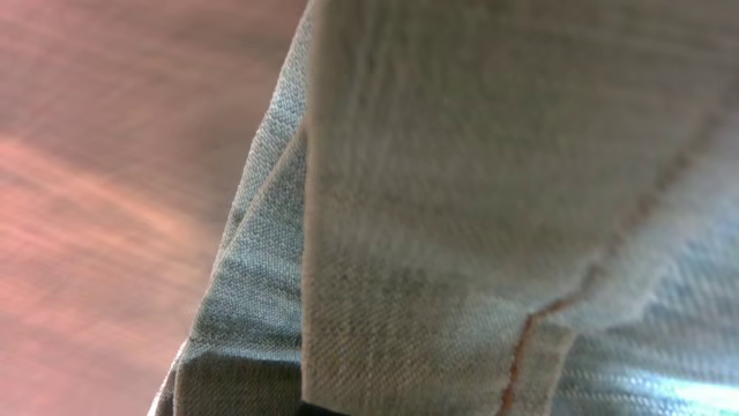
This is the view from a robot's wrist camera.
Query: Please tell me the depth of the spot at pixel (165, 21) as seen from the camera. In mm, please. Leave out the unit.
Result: 65
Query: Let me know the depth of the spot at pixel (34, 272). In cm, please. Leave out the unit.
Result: 10.7
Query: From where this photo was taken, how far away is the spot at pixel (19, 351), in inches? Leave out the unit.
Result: 5.2
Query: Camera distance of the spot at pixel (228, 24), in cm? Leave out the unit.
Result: 6.4
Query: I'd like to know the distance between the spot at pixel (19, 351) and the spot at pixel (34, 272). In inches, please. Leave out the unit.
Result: 1.9
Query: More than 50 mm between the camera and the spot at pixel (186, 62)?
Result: yes
